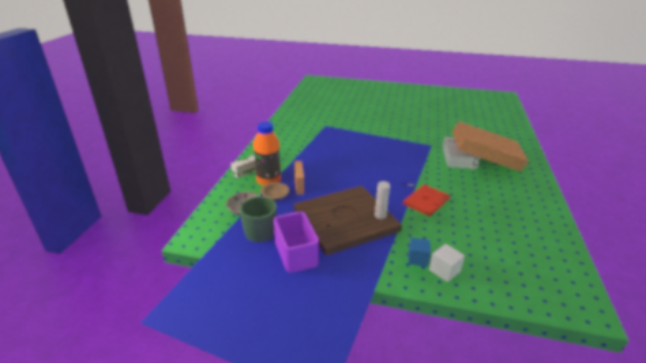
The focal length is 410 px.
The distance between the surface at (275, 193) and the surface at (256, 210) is 10 cm.
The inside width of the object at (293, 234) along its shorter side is 5 cm.
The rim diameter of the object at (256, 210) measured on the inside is 5 cm.
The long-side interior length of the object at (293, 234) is 8 cm.
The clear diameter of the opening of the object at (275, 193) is 5 cm.
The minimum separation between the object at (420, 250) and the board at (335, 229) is 5 cm.
